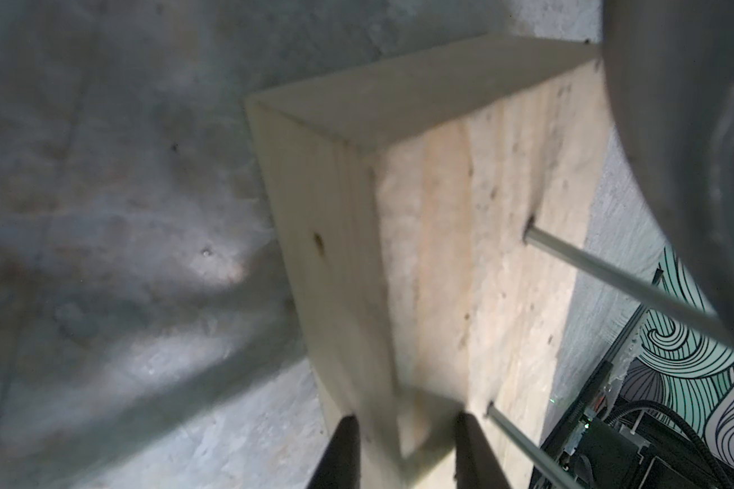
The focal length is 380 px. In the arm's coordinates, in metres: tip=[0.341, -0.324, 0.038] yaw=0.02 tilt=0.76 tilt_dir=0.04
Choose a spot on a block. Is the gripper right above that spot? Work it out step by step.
Block: pixel (457, 230)
Spot straight below the gripper: (406, 428)
Gap right in the image ≈ 0.003 m
Gap up in the image ≈ 0.055 m
Image right, in the arm's axes = (cos(yaw), sin(yaw)) = (cos(0.02), sin(0.02)) = (1.000, 0.020)
Image up, in the arm's axes = (-sin(yaw), cos(yaw)) = (-0.020, 1.000)
Move = gap right × image right + gap up × image up = 0.003 × (1.000, 0.020) + 0.055 × (-0.020, 1.000) = (0.002, 0.055) m
New position = tip + move = (0.341, -0.324) + (0.002, 0.055) = (0.343, -0.269) m
Length of the move = √(0.002² + 0.055²) = 0.055 m
Lined up (within 0.02 m)? 0.055 ≥ 0.02, so no
